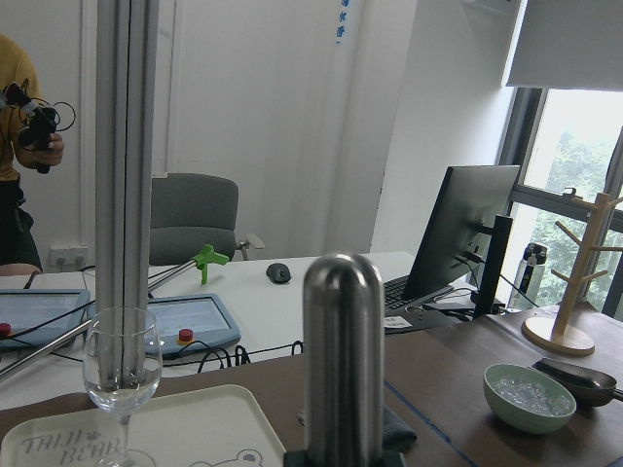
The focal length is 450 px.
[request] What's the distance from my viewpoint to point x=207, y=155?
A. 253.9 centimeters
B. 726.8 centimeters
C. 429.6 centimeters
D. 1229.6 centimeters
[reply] A
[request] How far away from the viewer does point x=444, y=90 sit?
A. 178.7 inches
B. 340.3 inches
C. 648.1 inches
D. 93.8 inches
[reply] D
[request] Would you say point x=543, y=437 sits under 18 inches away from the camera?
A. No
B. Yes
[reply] A
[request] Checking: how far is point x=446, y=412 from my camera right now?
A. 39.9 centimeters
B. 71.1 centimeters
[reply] B
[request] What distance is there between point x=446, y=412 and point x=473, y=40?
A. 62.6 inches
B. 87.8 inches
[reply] B
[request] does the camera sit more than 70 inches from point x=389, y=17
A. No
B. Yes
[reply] B
